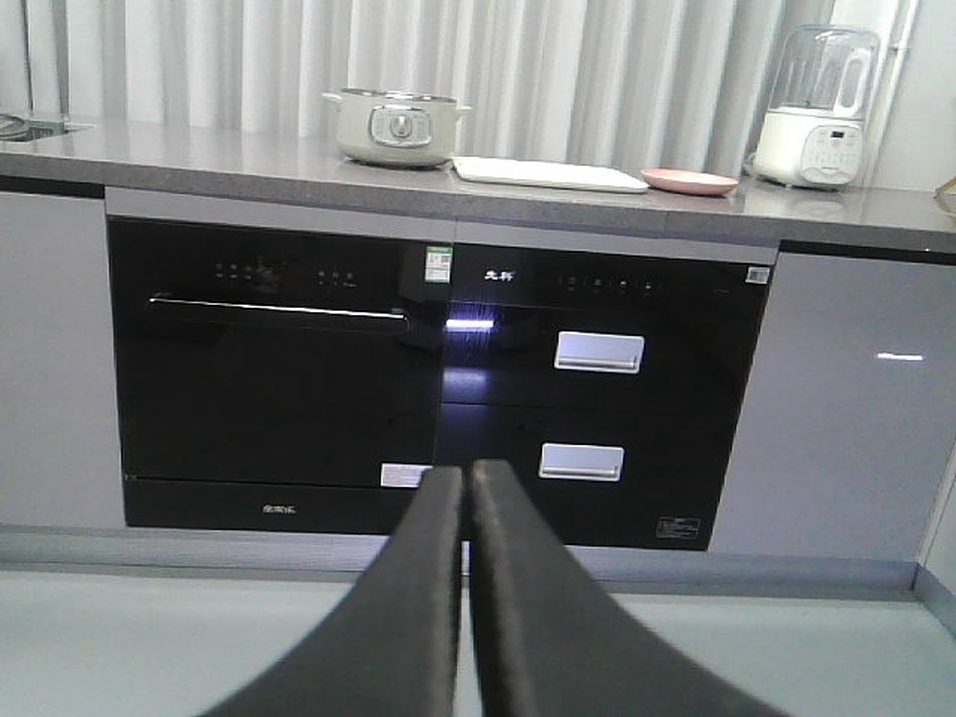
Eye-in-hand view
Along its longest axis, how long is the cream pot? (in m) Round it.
0.2 m
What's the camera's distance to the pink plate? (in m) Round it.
1.5 m
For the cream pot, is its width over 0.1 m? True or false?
true
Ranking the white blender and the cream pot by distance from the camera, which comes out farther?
the white blender
